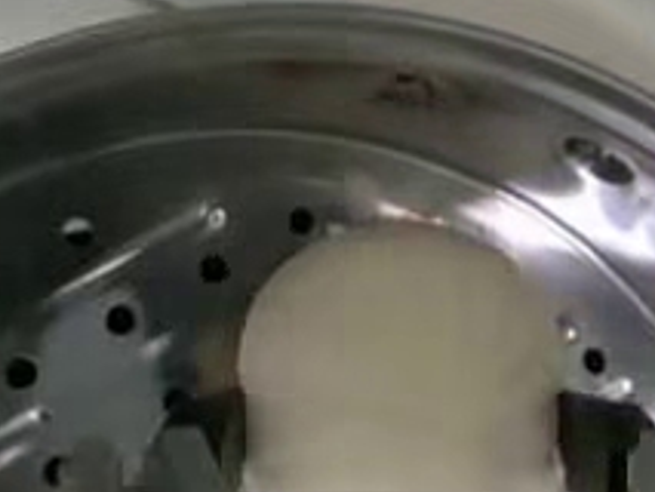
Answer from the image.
Q: Could you check if the baozi near (395, 370) is closer to the camera than 40 centimeters? Yes or no?
A: Yes.
Q: From the camera, how far is pixel (69, 118), in centimeters?
A: 23.4 centimeters.
Q: Now find how far the baozi near (395, 370) is from pixel (315, 50). Report lengths in centimeters.
A: 7.6 centimeters.
Q: How far is pixel (484, 284) away from pixel (247, 136), in centimeters?
A: 6.8 centimeters.
Q: does pixel (484, 284) exceed 60 centimeters in distance from the camera
Yes or no?
A: No.
Q: I'm trying to tell which is farther from the camera, pixel (416, 404) or pixel (647, 352).
A: Pixel (647, 352).
